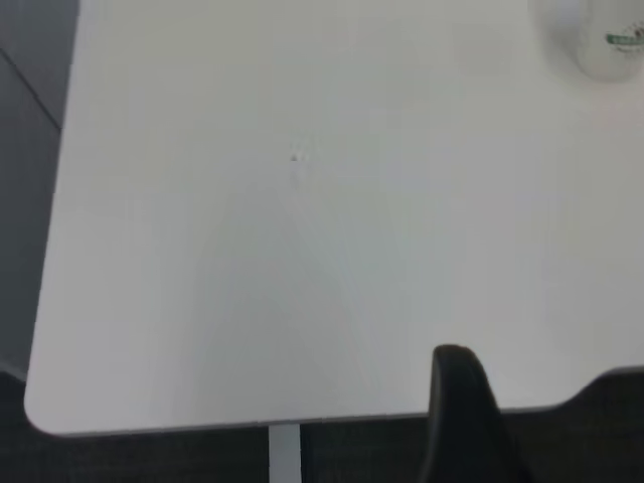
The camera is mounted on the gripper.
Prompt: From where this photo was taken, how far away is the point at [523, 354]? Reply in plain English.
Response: The camera is separated from the point at [523, 354] by 47.6cm.

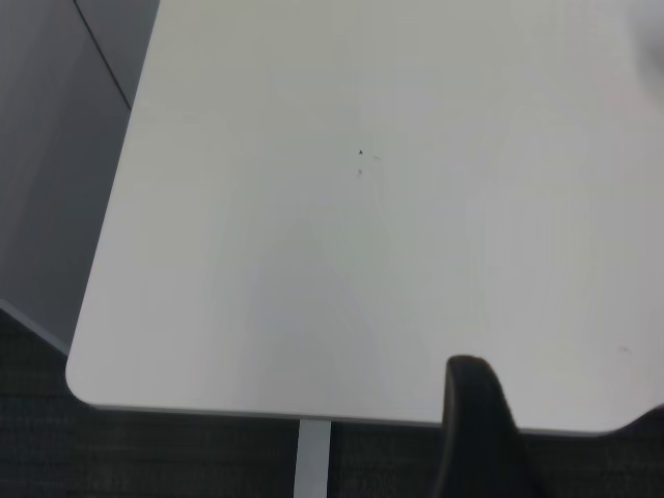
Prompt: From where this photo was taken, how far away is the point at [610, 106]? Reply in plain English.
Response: The camera is separated from the point at [610, 106] by 57.1cm.

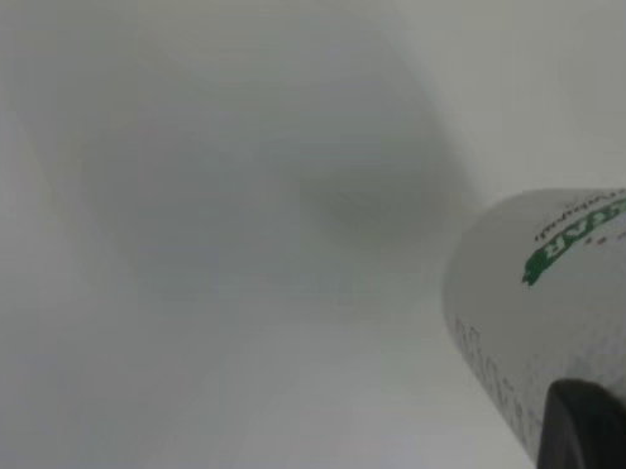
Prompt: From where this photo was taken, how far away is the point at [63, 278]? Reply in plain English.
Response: The camera is separated from the point at [63, 278] by 29.2cm.

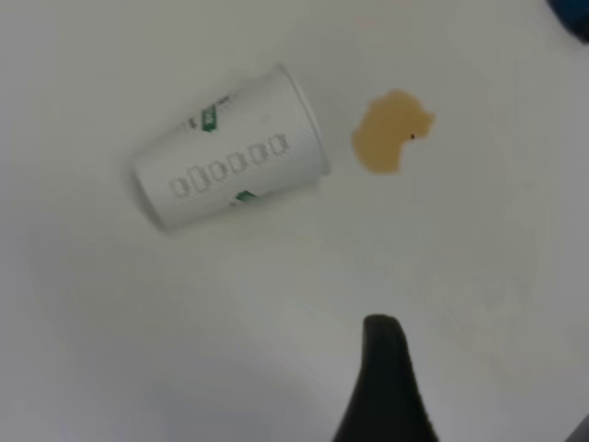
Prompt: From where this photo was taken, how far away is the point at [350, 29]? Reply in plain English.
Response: The camera is separated from the point at [350, 29] by 48.8cm.

